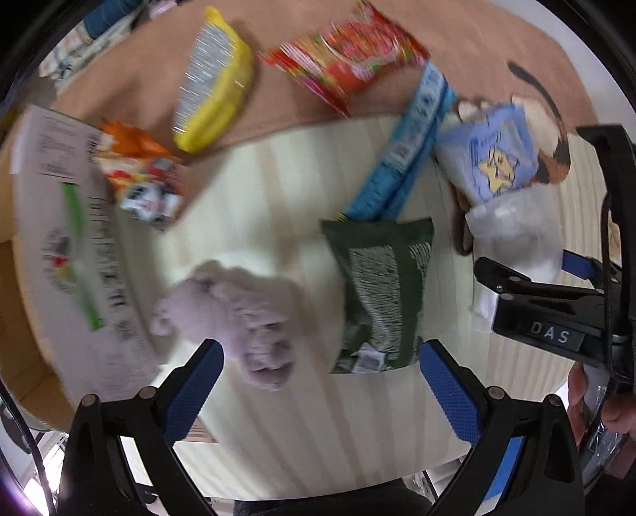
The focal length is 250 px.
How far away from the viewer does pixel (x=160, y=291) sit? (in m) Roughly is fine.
0.16 m

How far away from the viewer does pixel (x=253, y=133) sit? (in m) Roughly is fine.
0.14 m

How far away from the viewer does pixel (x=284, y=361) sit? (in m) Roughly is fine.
0.17 m

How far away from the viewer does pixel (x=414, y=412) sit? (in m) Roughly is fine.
0.19 m

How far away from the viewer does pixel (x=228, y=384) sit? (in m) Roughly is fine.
0.18 m

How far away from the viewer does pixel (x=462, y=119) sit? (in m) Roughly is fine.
0.15 m

